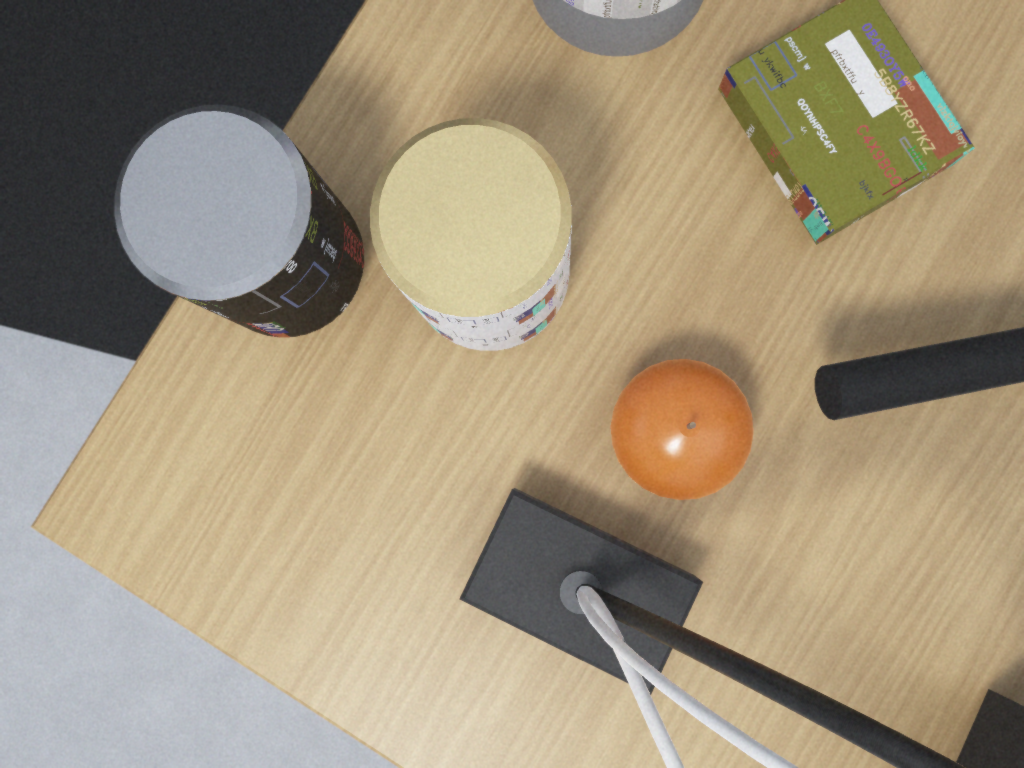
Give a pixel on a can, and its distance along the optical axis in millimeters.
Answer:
(475, 231), 361 millimeters

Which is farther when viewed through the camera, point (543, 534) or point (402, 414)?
point (402, 414)

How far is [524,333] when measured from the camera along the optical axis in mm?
436

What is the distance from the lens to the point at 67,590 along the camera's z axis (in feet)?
4.519

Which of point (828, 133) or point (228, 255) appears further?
point (828, 133)

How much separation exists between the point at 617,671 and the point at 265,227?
22.9 centimetres

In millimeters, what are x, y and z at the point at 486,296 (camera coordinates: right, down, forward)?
(-9, -31, 359)

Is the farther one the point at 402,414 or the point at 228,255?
the point at 402,414

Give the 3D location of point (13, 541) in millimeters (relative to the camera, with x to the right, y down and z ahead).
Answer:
(-690, 218, 1387)

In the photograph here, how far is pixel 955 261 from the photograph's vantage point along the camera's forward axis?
0.461 m

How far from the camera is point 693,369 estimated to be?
417mm

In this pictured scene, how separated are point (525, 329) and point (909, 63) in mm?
208

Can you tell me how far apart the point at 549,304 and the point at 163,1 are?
69.5 cm

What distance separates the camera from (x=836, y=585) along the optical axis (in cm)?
45.1

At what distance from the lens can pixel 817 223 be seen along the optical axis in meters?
0.448

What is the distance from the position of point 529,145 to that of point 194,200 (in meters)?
0.124

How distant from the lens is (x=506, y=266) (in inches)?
14.14

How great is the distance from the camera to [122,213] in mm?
368
